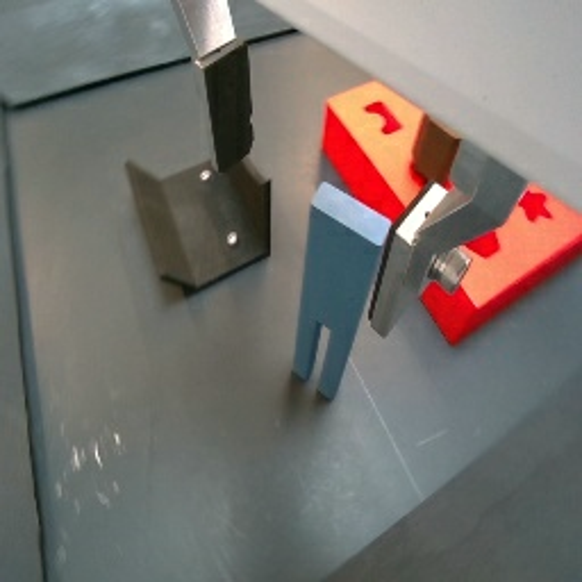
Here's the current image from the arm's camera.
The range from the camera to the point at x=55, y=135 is 16.6in.
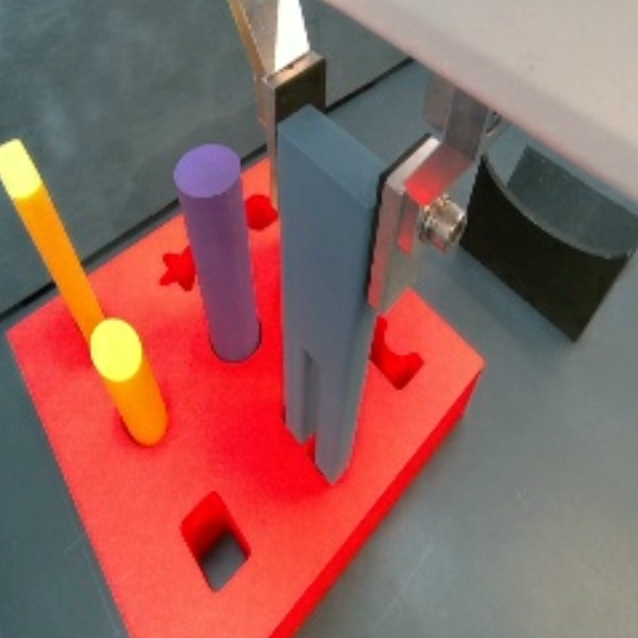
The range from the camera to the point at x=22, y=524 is 10.5in.
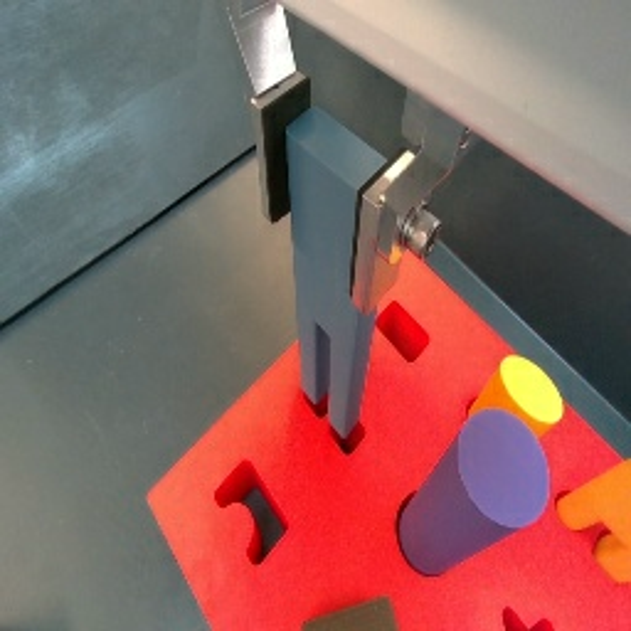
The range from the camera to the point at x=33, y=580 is 9.9in.
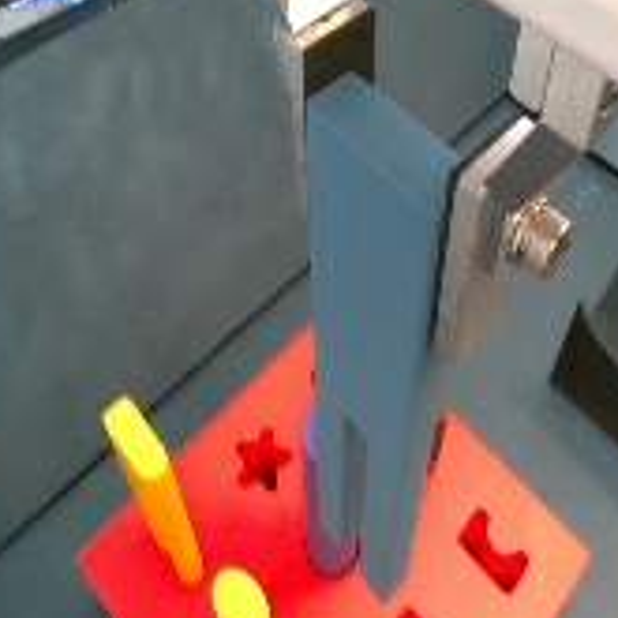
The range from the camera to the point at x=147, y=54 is 18.7in.
